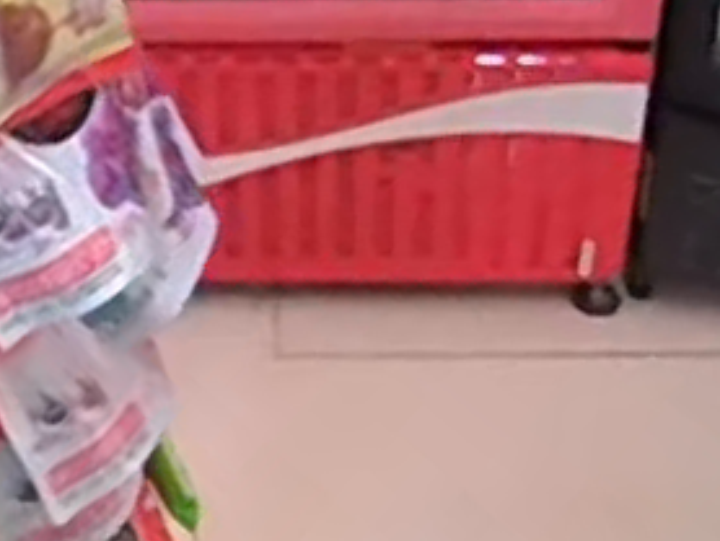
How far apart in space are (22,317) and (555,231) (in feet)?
4.859

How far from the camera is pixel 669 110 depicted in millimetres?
1957

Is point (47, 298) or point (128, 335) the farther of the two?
point (128, 335)

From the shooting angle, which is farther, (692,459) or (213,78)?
(692,459)

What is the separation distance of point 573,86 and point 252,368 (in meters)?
0.521

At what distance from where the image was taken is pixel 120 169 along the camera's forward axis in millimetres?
637

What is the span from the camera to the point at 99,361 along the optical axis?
688 mm

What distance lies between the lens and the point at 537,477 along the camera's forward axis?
6.964 feet

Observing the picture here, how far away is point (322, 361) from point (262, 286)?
0.398ft

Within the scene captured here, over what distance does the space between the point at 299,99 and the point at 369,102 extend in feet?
0.269

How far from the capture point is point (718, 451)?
2.105m

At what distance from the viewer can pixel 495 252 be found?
6.734 ft

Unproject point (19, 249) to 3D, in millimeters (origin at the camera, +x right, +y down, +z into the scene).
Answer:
(-123, -7, 597)

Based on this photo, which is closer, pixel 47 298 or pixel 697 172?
pixel 47 298

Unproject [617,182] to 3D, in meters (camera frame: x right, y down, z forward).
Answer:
(0.305, -0.106, 2.010)

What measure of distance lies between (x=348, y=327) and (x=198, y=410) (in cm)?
21.1

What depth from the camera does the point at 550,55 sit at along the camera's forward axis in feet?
6.256

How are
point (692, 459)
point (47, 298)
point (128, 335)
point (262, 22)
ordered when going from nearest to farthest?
point (47, 298)
point (128, 335)
point (262, 22)
point (692, 459)

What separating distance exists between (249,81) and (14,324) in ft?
4.280

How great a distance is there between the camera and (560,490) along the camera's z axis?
2.118m

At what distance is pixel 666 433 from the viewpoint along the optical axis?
6.887 ft

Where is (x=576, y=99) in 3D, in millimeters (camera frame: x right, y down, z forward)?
(249, -198, 1945)

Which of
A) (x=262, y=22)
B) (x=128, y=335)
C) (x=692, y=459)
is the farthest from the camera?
(x=692, y=459)
